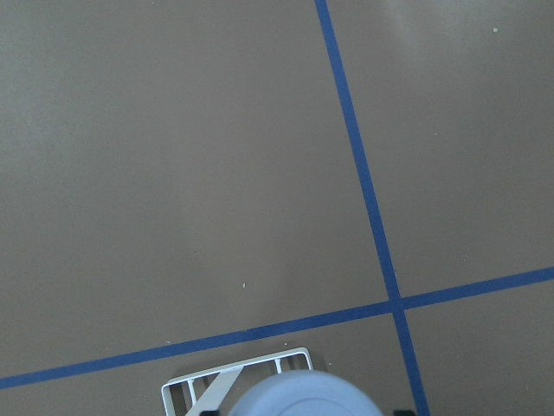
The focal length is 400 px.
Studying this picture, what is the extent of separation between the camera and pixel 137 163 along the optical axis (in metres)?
0.383

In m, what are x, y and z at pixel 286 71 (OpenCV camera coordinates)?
(0.008, -0.128, 0.372)

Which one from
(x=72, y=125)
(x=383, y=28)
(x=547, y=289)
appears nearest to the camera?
(x=547, y=289)

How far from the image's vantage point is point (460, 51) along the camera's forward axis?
1.163 ft

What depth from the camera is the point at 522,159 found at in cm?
34.1

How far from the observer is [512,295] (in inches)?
13.16

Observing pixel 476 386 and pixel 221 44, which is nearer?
pixel 476 386

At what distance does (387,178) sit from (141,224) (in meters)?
0.230

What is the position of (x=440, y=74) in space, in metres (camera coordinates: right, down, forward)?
(0.144, -0.119, 0.355)

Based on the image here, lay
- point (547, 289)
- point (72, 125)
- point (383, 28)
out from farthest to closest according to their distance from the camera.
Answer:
point (72, 125)
point (383, 28)
point (547, 289)

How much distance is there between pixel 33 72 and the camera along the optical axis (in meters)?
0.404

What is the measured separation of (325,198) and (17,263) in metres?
0.304

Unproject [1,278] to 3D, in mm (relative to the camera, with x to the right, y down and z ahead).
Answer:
(-270, 67, 391)

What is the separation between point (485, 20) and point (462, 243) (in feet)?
0.649

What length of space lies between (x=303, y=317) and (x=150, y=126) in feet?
0.751

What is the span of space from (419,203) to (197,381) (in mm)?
251

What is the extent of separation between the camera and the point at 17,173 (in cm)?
39.7

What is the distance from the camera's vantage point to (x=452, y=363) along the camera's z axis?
33.6 centimetres

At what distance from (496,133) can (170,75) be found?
301 millimetres

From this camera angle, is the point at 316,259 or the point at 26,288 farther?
the point at 26,288

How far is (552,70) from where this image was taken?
344 millimetres

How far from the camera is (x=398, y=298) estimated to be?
0.345 metres

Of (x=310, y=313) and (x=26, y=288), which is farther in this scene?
(x=26, y=288)
